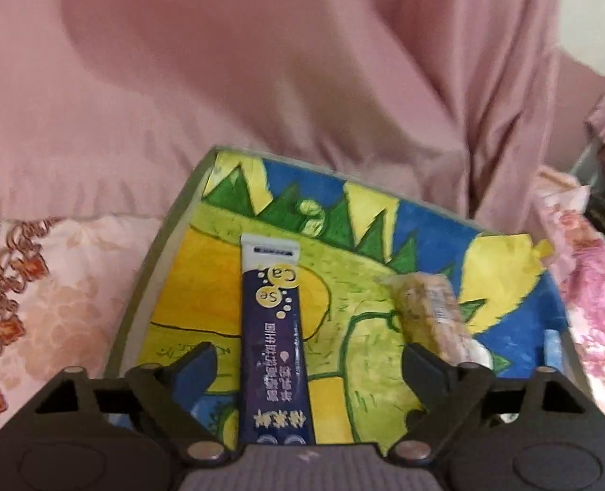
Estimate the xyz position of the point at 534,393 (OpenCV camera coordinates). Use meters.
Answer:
(0.059, 0.037, 0.069)

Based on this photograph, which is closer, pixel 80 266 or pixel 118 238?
pixel 80 266

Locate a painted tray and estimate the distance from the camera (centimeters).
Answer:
[173, 236], 22.7 centimeters

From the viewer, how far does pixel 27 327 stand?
162 millimetres

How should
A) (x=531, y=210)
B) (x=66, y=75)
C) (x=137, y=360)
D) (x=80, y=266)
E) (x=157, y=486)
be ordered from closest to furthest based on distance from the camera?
(x=157, y=486) → (x=137, y=360) → (x=80, y=266) → (x=66, y=75) → (x=531, y=210)

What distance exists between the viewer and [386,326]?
0.246 meters

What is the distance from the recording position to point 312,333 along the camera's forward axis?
225mm

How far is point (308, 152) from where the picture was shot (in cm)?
31.4

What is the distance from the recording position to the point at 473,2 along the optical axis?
225 millimetres

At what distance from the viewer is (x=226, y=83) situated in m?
0.256

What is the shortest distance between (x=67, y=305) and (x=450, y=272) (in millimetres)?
312

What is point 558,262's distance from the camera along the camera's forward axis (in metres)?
0.319

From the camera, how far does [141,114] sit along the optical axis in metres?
0.280

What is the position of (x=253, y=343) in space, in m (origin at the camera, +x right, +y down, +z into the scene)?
(-0.029, 0.057, 0.198)

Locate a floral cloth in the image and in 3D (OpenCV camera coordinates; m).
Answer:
(21, 293), at (-0.183, 0.028, 0.173)

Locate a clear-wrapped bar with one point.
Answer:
(434, 320)

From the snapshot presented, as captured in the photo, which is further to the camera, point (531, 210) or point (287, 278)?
point (531, 210)

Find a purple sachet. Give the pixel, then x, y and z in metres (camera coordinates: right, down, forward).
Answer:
[274,341], at (-0.017, 0.057, 0.202)

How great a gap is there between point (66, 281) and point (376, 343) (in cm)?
21.5

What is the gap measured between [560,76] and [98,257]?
25.71 inches

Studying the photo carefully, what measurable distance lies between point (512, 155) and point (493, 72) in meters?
0.090
